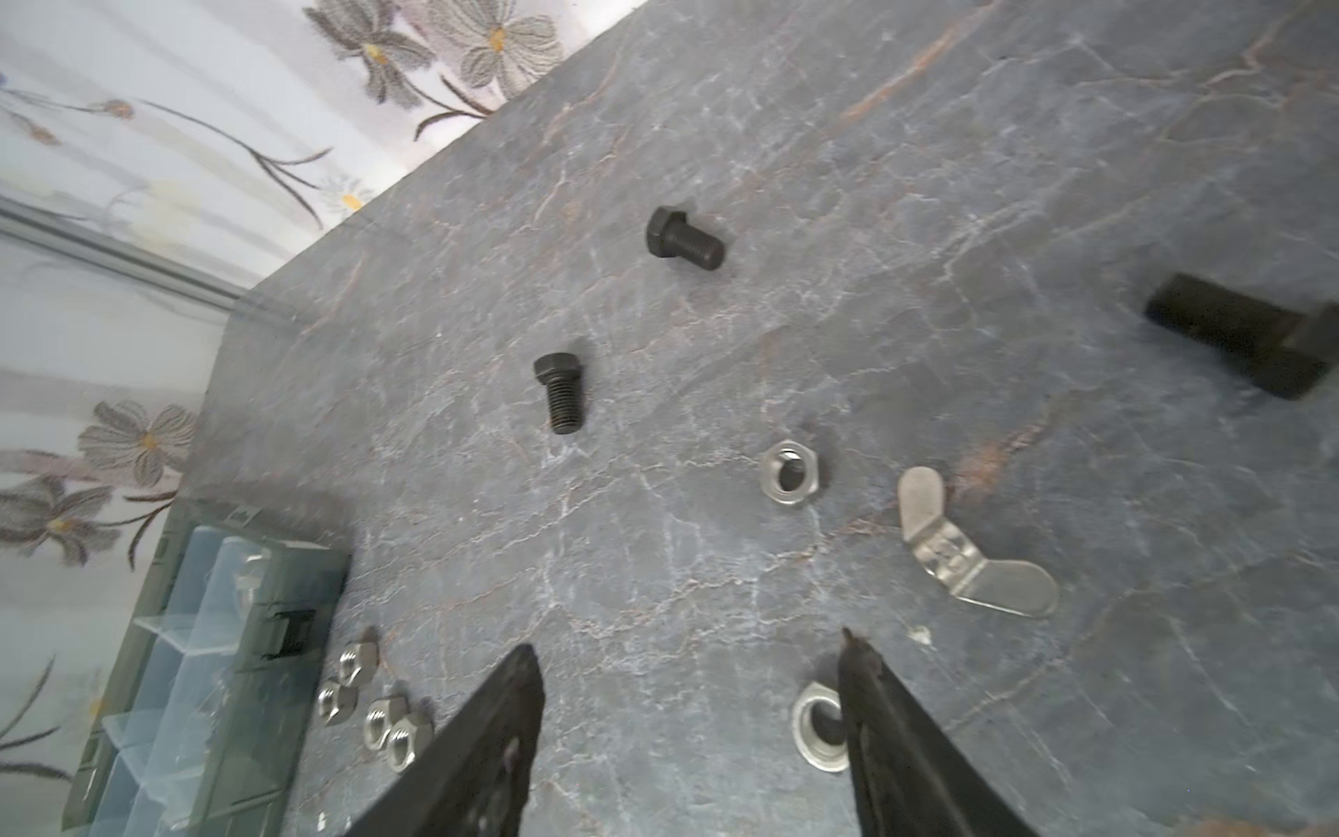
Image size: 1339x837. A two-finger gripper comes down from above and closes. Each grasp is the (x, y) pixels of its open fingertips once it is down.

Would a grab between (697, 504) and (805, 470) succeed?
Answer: No

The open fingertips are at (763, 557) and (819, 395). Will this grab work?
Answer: Yes

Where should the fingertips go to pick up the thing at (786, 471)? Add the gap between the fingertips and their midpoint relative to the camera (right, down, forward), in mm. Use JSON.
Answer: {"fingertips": [[771, 528], [817, 424]], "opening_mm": 45, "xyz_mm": [45, 29, 196]}

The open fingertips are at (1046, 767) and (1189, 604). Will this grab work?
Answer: No

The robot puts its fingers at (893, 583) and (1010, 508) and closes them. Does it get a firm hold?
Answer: Yes

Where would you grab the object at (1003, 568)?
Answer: [[905, 592], [997, 508]]

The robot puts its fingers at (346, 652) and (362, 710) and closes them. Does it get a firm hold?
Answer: Yes

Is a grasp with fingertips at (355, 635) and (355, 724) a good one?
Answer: Yes

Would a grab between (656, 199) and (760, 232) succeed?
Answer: No

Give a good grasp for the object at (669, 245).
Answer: [[672, 287], [715, 210]]

